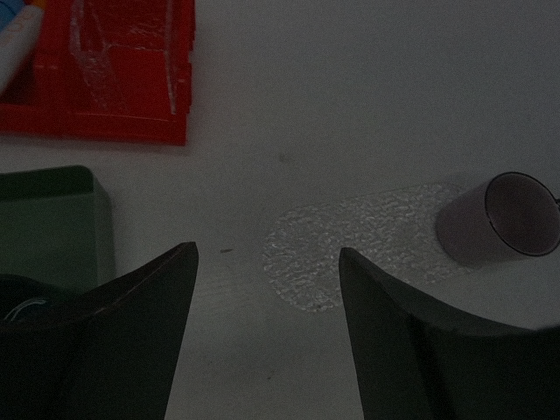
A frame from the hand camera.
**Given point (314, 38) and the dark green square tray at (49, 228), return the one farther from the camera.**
point (314, 38)

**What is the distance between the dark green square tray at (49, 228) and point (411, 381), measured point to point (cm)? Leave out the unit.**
36.4

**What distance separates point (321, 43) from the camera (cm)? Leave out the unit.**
46.9

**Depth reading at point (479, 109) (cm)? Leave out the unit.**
48.7

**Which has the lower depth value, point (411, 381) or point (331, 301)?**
point (411, 381)

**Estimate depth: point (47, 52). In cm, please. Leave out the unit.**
30.3

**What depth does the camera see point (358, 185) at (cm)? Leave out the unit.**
41.3

